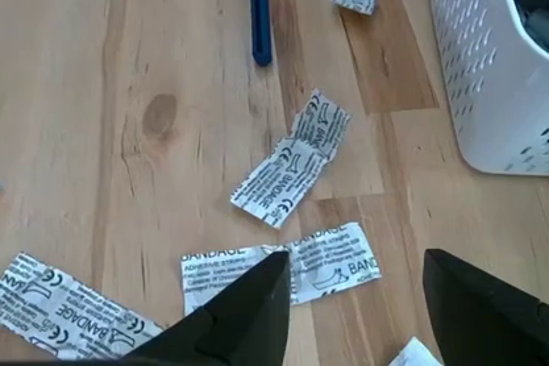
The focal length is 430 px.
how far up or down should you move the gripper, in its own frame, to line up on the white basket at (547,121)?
up by 2.2 cm
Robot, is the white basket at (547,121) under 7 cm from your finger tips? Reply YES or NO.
NO
